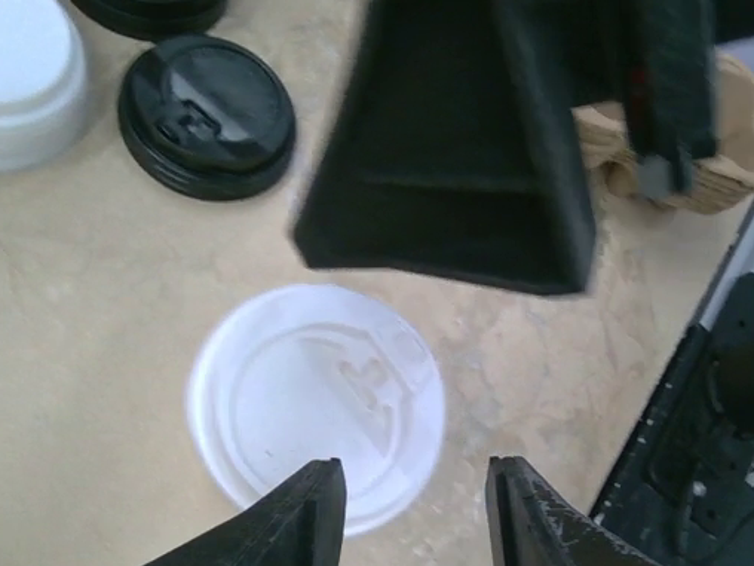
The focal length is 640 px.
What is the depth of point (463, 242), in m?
0.139
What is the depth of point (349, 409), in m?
0.216
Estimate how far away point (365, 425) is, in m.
0.217
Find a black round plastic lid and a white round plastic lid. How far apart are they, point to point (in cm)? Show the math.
Black round plastic lid: pixel (208, 125), depth ≈ 32.4 cm
White round plastic lid: pixel (318, 379), depth ≈ 21.5 cm
Gap across the image ≈ 15.0 cm
Depth gap = 32.4 − 21.5 = 10.9 cm
Straight-line distance = √(gap across the image² + depth gap²) = √(15.0² + 10.9²) = 18.5 cm
